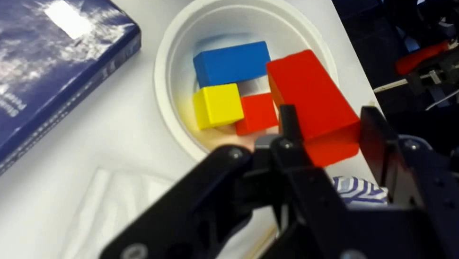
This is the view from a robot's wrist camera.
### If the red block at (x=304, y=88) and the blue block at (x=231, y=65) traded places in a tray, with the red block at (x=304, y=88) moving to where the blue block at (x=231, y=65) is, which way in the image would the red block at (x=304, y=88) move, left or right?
left

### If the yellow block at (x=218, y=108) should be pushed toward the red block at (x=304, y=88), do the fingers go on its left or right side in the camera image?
left

